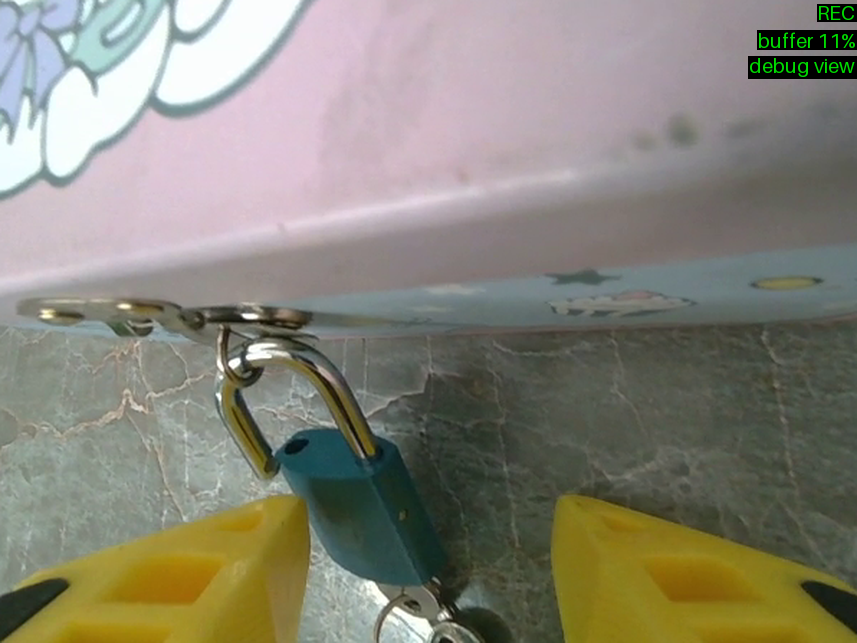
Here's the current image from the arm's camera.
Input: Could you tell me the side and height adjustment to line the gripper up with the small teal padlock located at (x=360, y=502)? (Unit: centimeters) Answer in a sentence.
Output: Pointing the fingers straight at the small teal padlock located at (x=360, y=502) calls for a shift of 1.2 centimeters to the left and 0.5 centimeters up.
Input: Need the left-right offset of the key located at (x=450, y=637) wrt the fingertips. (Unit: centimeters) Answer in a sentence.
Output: The side-to-side move that centers the gripper on the key located at (x=450, y=637) is 0.3 centimeters to the right.
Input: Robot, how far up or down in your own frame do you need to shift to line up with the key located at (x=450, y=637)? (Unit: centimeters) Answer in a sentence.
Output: In the eye-in-hand camera, the up/down gap between the gripper's aim and the key located at (x=450, y=637) is 2.7 centimeters down.
